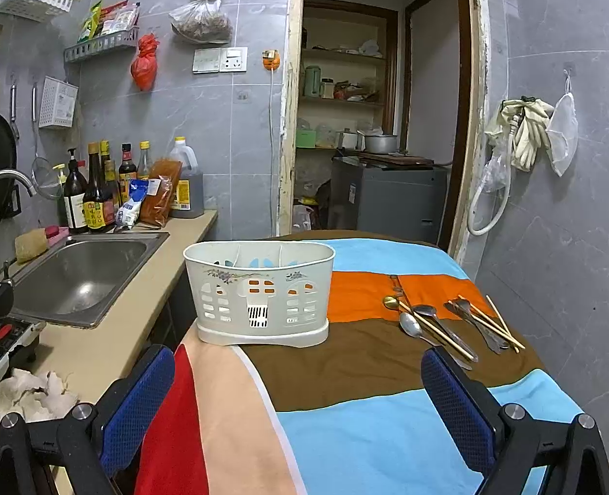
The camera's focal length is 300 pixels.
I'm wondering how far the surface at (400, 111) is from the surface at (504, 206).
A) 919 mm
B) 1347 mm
B
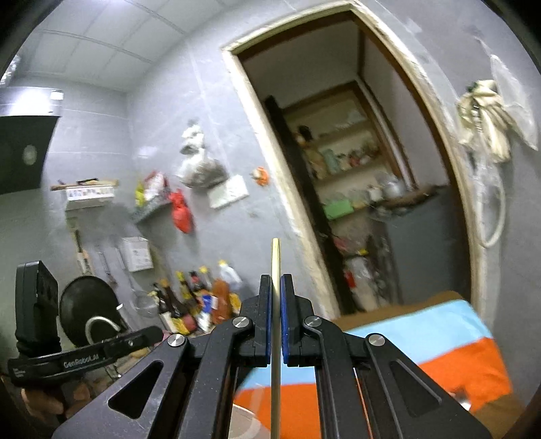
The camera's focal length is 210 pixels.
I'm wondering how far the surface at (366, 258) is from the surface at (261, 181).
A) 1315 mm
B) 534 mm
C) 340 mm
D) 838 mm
A
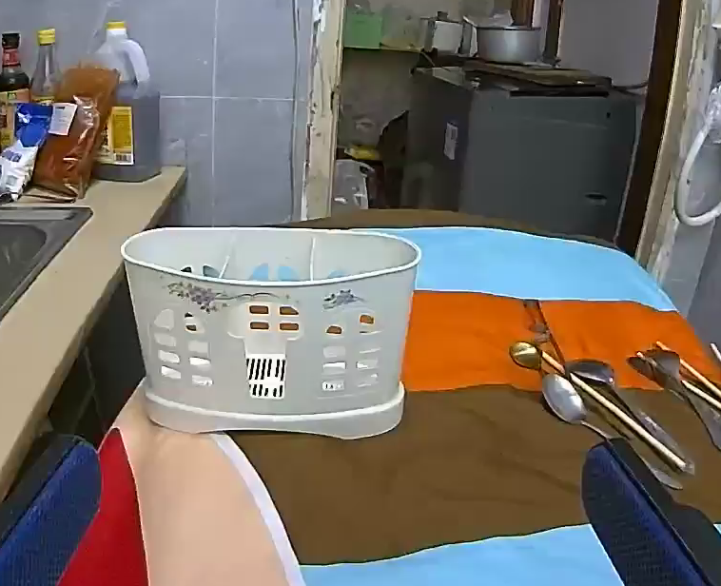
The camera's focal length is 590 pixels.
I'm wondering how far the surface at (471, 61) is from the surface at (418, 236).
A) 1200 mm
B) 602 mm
A
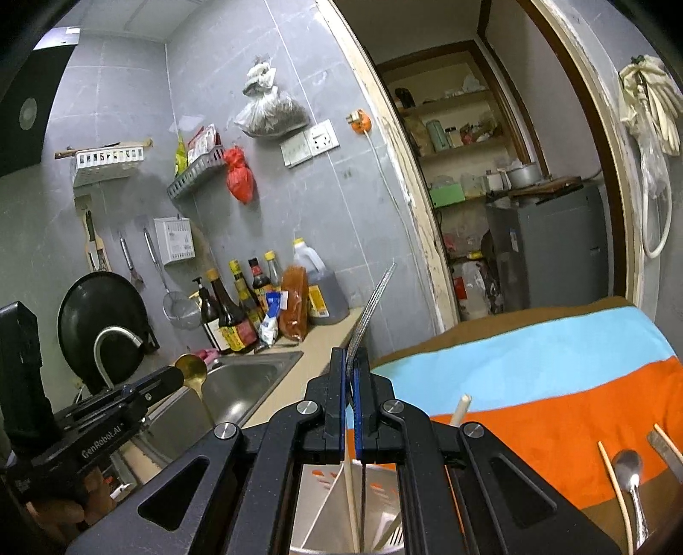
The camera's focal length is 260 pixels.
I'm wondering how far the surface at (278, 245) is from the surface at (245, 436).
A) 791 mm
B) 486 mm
A
